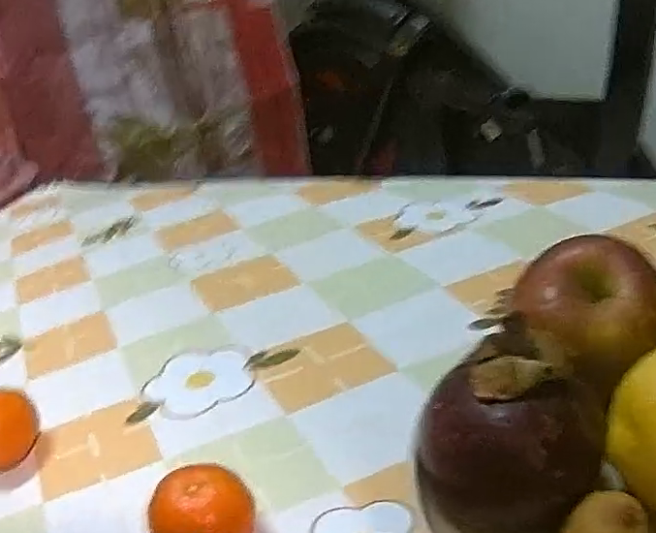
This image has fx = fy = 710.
[INFO] camera-to-point at 234,389 distance: 330mm
[INFO] the point at 588,15 distance from the point at 643,367: 1213mm
[INFO] the point at 643,367 depth (from camera): 203mm
[INFO] 3D distance between the point at 265,241 and the point at 540,454: 314mm
[INFO] more distant: the point at 540,454 or the point at 588,15: the point at 588,15
[INFO] the point at 546,505 camera range: 193mm
[INFO] the point at 252,153 depth (from camera): 1291mm
[INFO] the point at 265,241 depth value: 482mm
